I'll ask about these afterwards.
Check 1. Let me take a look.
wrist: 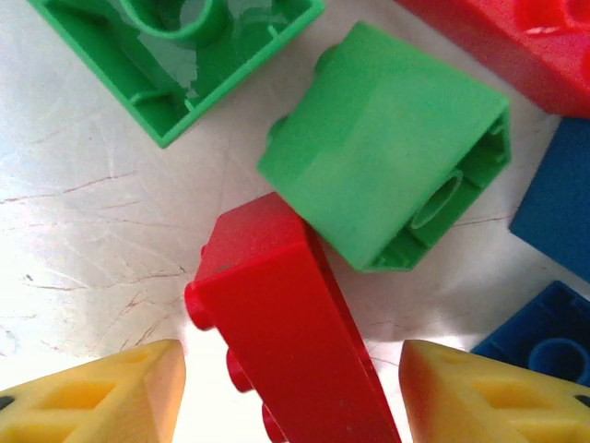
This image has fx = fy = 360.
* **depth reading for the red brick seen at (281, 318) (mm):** 59
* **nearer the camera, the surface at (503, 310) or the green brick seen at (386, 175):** green brick seen at (386, 175)
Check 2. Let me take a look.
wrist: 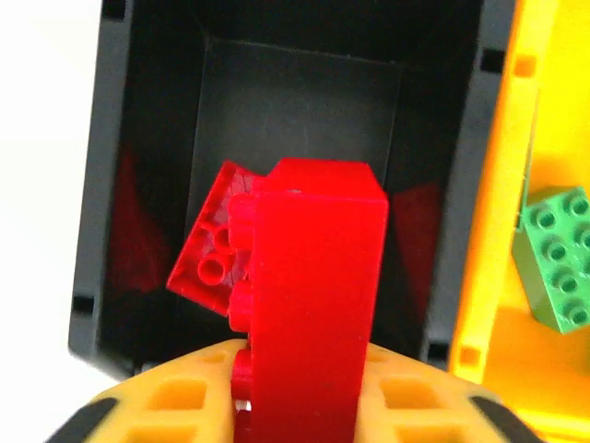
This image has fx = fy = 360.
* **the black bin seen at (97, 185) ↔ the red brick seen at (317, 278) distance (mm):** 84
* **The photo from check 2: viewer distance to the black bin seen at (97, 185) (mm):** 110
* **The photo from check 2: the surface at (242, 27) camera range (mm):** 165
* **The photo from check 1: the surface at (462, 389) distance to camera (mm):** 65
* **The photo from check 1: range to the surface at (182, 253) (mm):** 87
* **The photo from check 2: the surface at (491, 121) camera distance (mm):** 108
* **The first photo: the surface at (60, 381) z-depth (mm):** 68
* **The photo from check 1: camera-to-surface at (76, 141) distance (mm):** 77
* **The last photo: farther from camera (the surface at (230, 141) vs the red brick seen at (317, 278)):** surface at (230, 141)
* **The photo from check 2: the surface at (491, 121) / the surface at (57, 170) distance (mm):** 198
